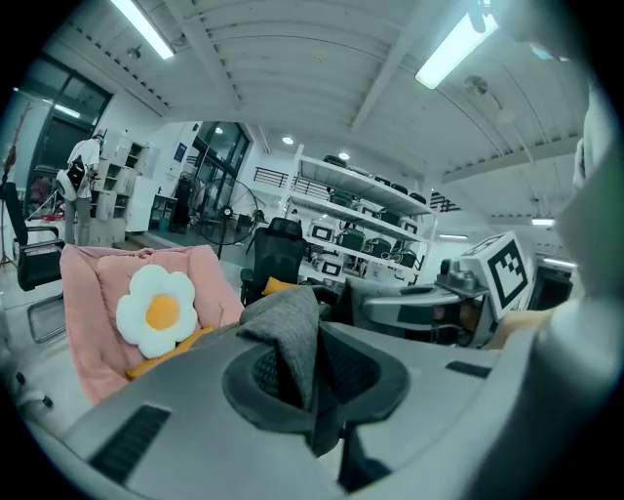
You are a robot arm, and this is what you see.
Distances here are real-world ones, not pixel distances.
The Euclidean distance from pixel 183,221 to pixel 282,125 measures 3.63 meters.
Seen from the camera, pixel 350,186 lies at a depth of 1.86 meters.
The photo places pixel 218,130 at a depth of 3.86 meters.
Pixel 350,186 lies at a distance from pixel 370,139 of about 0.97 meters.
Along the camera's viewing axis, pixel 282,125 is 1.88 meters out.
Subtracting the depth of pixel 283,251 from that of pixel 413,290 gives -1.23 meters.
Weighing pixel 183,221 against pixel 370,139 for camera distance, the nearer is pixel 370,139.
